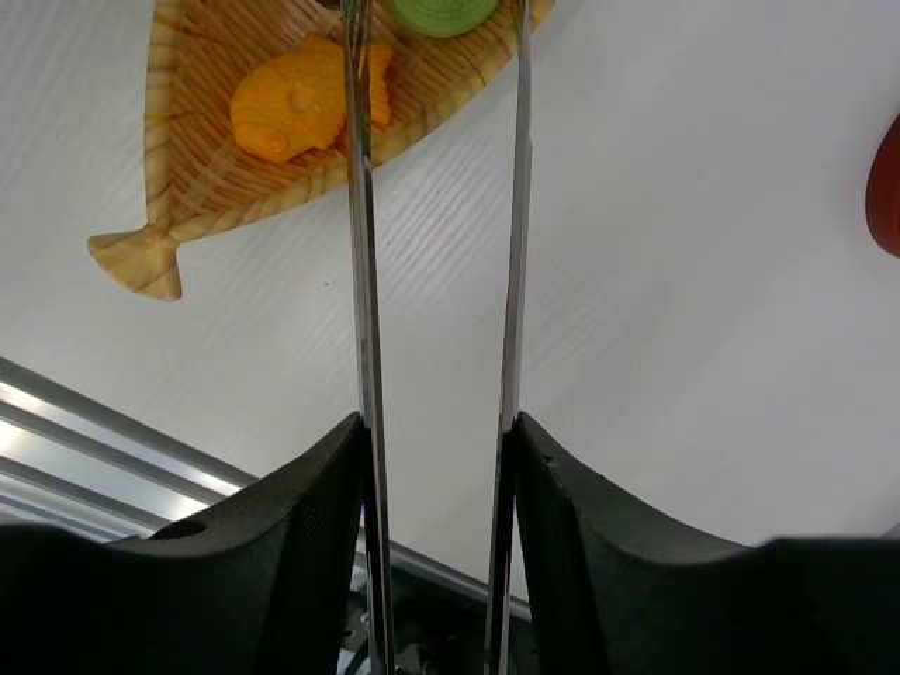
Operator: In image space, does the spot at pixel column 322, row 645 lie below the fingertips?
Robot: yes
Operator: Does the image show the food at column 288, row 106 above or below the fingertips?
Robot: above
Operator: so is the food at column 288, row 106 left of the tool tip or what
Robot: yes
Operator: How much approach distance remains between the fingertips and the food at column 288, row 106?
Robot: 4.0in
